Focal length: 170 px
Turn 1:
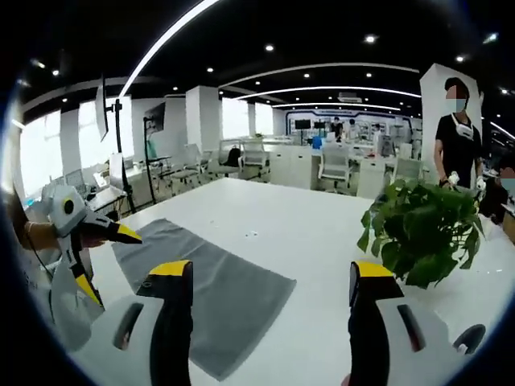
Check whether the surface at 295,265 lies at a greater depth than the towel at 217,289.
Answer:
Yes
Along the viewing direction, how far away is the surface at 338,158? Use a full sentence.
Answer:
In this image, the depth of the surface at 338,158 is roughly 2.50m.
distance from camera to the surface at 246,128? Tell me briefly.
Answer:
The surface at 246,128 appears at a camera distance of 6.25m.
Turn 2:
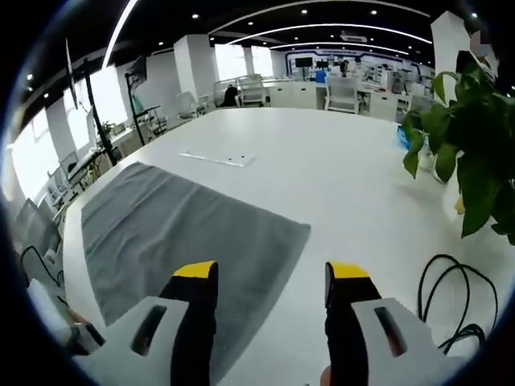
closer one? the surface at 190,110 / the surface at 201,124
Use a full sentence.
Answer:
Between the surface at 190,110 and the surface at 201,124, the one that comes first in depth is the surface at 201,124.
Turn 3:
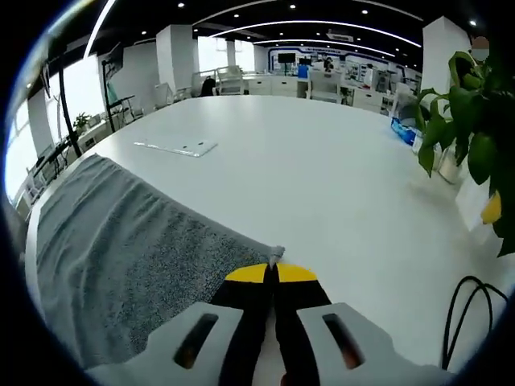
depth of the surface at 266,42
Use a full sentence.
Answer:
The z-distance from the camera to the surface at 266,42 is 5.02m.
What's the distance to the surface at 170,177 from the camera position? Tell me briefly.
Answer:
The surface at 170,177 is at a depth of 0.23m.
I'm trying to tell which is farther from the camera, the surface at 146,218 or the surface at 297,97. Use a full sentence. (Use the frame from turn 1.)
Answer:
Given the surface at 146,218 and the surface at 297,97, the farther one from the lens is the surface at 297,97.
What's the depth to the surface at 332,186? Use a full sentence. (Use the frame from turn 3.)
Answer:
From where the picture was taken, the surface at 332,186 is about 0.20m away.
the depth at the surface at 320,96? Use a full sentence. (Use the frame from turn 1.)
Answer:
From where the picture was taken, the surface at 320,96 is about 5.50m away.
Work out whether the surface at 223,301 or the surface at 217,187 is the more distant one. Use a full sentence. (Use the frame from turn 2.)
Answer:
When the surface at 223,301 and the surface at 217,187 are compared by camera distance, the farther is the surface at 217,187.
